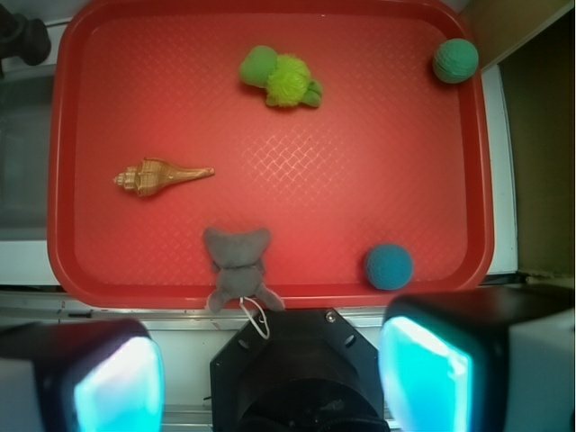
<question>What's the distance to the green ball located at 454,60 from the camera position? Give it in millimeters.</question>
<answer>233 millimeters.</answer>
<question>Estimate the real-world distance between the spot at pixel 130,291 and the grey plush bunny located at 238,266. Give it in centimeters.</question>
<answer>10.3 centimeters.</answer>
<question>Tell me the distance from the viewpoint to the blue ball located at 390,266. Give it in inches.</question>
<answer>9.3 inches.</answer>
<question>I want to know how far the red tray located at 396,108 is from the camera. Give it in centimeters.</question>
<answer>26.5 centimeters.</answer>
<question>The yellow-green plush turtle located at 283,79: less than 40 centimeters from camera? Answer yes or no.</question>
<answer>Yes.</answer>
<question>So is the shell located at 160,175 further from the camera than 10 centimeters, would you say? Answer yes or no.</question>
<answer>Yes.</answer>
